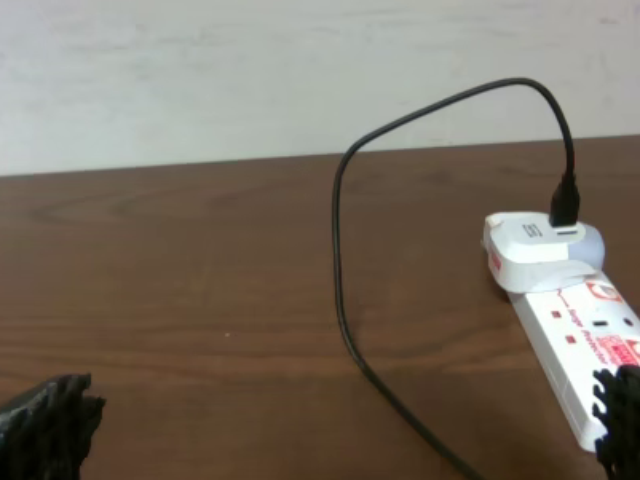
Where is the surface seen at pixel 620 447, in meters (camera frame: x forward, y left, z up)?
(0.091, -0.054, -0.037)

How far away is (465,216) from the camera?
0.462 metres

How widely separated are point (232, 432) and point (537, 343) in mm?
188

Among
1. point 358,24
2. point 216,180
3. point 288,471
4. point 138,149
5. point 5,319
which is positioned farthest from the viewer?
point 138,149

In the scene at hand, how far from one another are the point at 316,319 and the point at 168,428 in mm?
119

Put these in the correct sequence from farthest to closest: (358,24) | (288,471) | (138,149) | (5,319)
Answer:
(138,149) → (358,24) → (5,319) → (288,471)

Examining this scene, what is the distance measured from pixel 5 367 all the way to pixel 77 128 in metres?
0.341

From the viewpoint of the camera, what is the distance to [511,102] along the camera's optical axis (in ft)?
1.930

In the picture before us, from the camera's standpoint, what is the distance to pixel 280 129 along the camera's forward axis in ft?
1.999

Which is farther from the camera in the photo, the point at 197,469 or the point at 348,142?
the point at 348,142

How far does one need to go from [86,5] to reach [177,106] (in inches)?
5.29

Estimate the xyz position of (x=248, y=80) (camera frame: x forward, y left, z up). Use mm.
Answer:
(580, 80, 179)

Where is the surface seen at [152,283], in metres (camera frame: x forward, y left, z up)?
(0.429, 0.137, -0.035)

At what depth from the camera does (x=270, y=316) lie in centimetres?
37.6

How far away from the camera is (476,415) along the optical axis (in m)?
0.283

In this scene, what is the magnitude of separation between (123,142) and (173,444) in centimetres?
42.9

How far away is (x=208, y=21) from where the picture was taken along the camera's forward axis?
21.61 inches

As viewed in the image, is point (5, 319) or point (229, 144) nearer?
point (5, 319)

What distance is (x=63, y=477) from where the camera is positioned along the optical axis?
3.38 inches

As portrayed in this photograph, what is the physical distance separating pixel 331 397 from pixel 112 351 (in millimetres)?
161

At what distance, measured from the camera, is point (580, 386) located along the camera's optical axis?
0.873 ft

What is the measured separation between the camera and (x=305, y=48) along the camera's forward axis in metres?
0.561

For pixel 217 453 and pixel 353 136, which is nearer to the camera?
pixel 217 453
